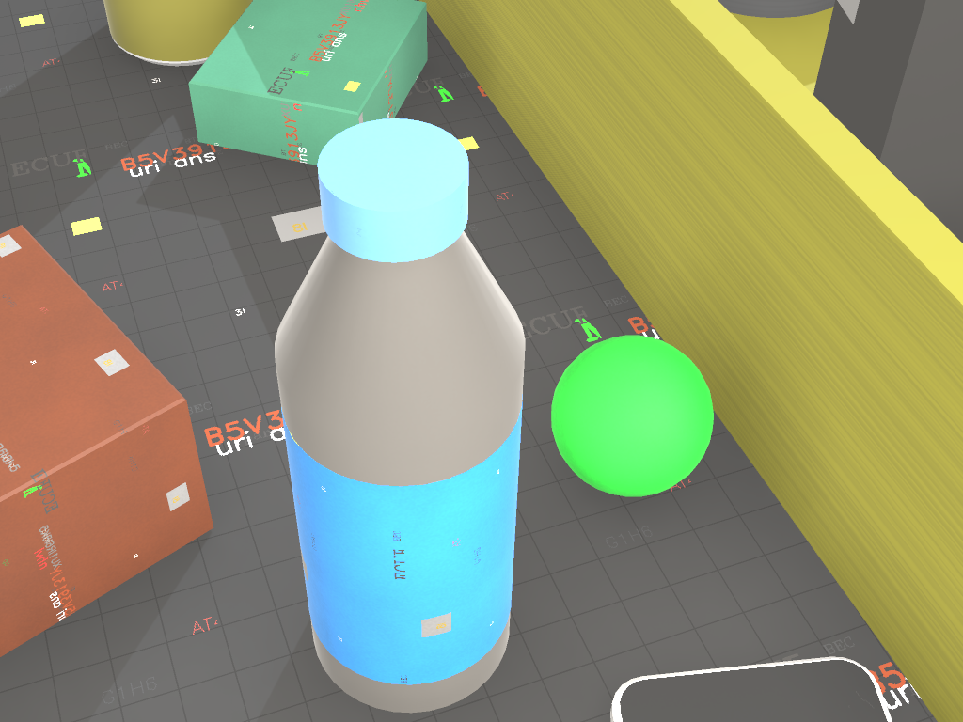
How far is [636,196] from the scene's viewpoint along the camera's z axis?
1.490 feet

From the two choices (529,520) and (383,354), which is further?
(529,520)

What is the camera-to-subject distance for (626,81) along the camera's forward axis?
0.437 m

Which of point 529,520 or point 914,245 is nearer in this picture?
point 914,245

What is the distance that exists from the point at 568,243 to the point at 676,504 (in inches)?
4.99

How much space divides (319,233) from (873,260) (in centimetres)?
23.3

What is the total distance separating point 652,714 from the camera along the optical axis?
0.355m

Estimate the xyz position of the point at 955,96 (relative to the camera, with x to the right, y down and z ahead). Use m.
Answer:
(0.159, -0.089, 0.445)

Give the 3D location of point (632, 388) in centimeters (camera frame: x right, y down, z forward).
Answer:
(4.4, 0.8, 38.4)

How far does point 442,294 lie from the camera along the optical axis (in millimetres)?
272

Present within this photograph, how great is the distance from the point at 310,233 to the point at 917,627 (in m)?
0.261

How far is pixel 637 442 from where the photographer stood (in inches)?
15.09

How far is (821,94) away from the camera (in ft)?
1.651

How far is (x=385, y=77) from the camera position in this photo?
52.8 centimetres

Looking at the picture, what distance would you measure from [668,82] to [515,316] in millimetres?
142

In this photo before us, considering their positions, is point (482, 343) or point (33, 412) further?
point (33, 412)

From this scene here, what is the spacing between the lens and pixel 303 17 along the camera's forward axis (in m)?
0.551
